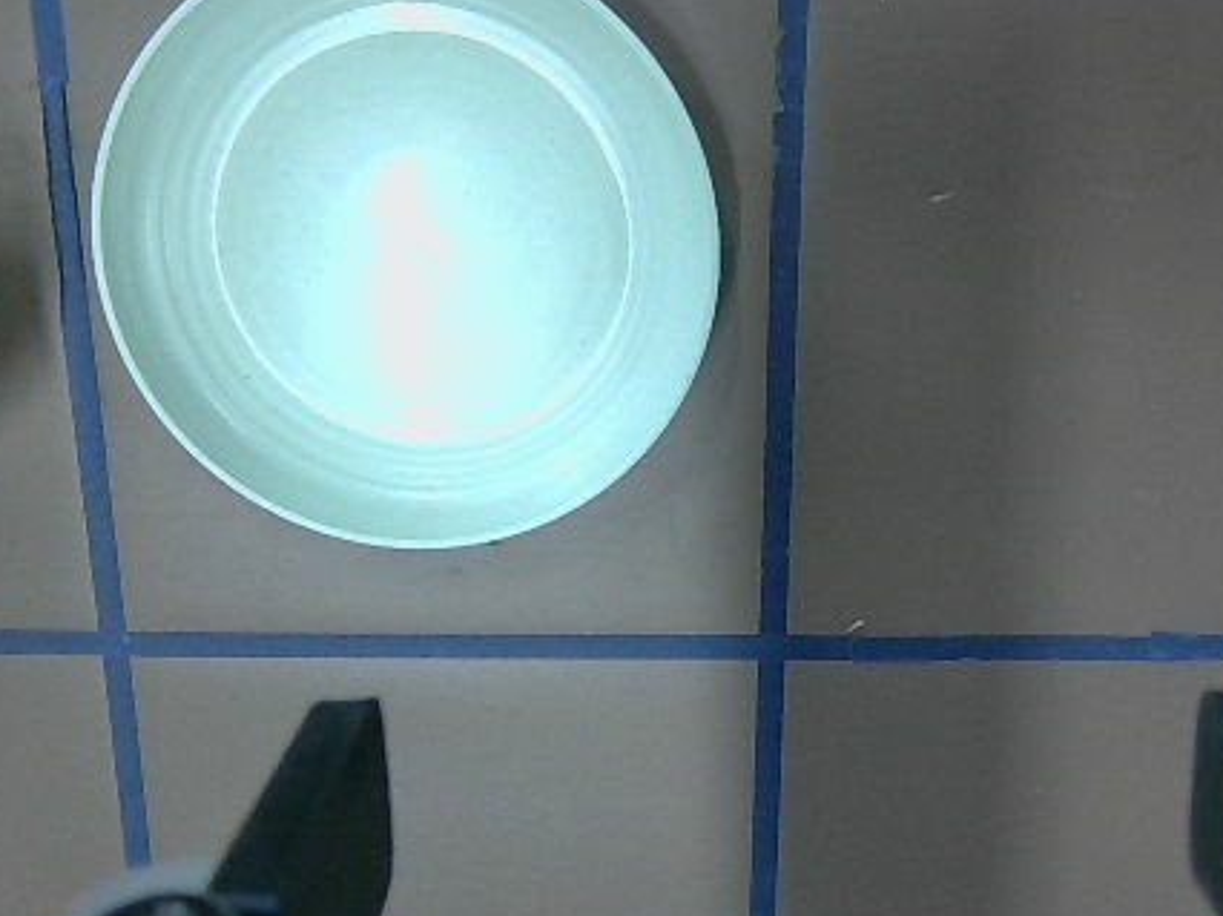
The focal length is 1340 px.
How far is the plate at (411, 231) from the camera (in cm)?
42.2
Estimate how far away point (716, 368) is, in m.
0.46
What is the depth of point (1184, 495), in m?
0.47
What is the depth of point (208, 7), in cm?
40.5
